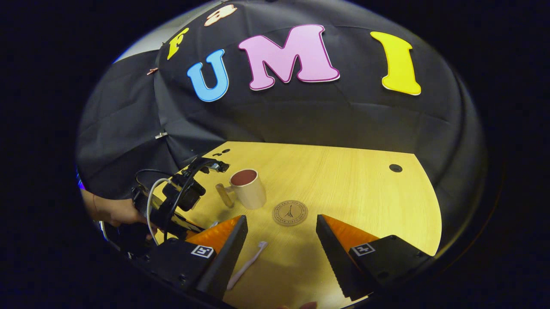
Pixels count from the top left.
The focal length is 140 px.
How far off is the surface at 334,101 from the cup at 248,189?
Around 44.1cm
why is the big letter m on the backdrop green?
it's actually pink, not green.
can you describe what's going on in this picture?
it's a fisheye view of a light wooden table with a mug, a round coaster and a thin pale object on it, with a gripper's two fingers reaching in from the bottom. black fabric hangs behind the table with big colorful letters on it. on the left there's a hand or arm near some black equipment with cables.
Between the surface at 221,205 and the coaster at 290,212, what's closest to the camera?
The coaster at 290,212
Does the surface at 285,177 or the counter at 365,189 sit farther from the camera?
The surface at 285,177
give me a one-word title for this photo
tabletop
